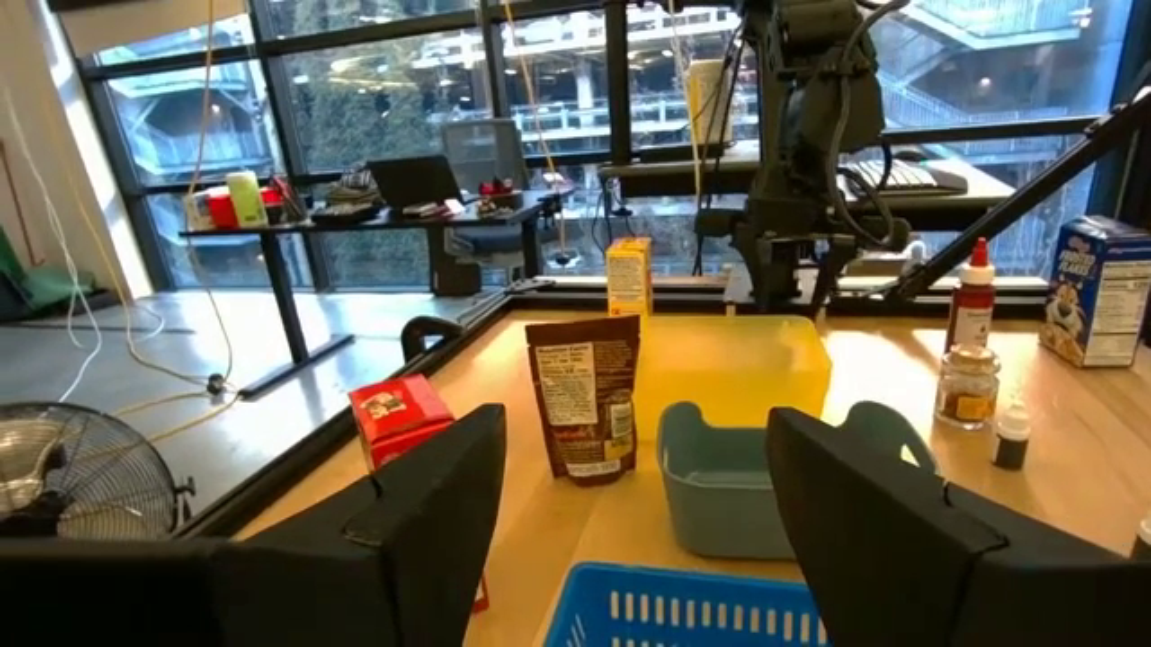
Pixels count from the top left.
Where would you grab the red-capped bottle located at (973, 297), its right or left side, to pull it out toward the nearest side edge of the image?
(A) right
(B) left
A
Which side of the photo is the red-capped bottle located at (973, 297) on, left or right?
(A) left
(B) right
B
